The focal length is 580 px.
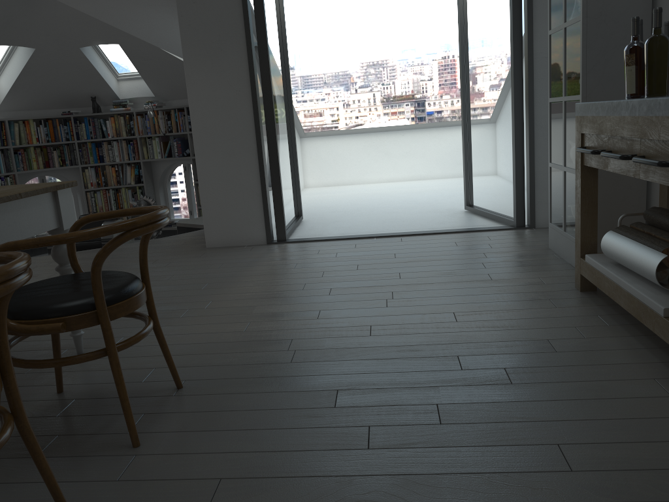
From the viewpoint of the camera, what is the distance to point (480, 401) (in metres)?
1.97

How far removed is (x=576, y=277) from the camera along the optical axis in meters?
3.06

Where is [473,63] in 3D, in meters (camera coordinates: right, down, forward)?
(6.62, -8.06, 27.49)

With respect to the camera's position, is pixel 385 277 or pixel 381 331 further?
pixel 385 277

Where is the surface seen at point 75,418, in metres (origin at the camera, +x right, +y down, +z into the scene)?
(-0.93, 0.66, 2.08)

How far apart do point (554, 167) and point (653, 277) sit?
1.64 metres

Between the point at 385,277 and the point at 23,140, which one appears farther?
the point at 23,140

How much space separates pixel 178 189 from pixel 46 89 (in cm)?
2031

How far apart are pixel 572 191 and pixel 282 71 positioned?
34.6 ft

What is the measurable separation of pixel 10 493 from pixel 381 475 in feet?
3.50

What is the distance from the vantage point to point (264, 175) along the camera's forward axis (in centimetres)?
472

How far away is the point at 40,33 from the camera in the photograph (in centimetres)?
761

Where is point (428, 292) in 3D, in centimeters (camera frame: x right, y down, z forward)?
(52, 33, 320)

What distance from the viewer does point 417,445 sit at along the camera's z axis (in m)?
1.74

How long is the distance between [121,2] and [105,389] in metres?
4.10

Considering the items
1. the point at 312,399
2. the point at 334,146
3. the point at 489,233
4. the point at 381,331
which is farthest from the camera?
the point at 334,146

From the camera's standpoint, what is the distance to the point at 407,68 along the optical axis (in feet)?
67.1

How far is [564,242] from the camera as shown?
11.9 ft

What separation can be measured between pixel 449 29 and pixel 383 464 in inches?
785

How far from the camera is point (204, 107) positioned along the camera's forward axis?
15.3 ft

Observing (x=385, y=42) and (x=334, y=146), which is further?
(x=385, y=42)

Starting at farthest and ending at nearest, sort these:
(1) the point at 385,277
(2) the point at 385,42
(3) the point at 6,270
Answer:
(2) the point at 385,42 → (1) the point at 385,277 → (3) the point at 6,270

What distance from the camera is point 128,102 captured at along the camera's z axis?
907 centimetres
